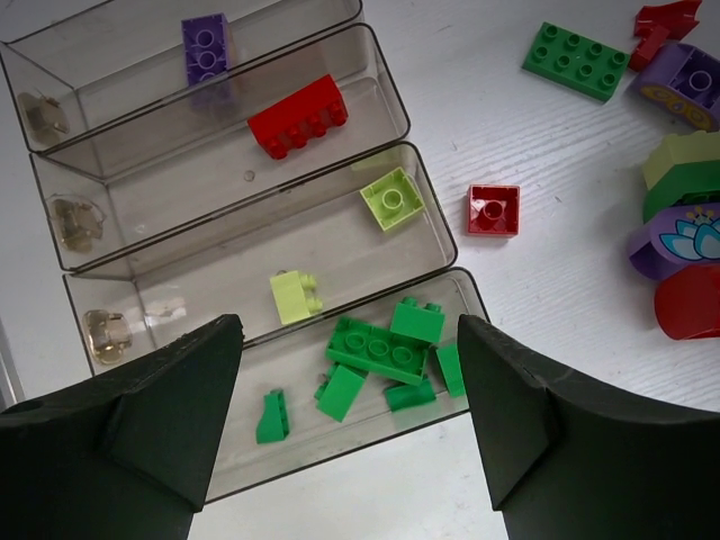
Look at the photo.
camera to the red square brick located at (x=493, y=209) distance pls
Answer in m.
0.290 metres.
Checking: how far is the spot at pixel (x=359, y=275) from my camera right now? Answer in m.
0.310 metres.
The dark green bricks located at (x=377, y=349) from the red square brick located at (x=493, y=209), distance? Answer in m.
0.120 metres.
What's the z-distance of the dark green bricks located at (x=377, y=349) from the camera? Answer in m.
0.292 metres.
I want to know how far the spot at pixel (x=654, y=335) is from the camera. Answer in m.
0.290 metres.
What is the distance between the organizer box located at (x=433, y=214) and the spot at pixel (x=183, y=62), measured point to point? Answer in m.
0.223 metres.
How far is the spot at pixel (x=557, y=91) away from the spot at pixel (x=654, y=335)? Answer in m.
0.179 metres.
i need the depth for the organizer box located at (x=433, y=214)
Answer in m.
0.306 metres.
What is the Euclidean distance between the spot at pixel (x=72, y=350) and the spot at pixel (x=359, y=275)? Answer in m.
0.224 metres.
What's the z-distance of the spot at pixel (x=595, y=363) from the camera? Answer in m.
0.292 metres.
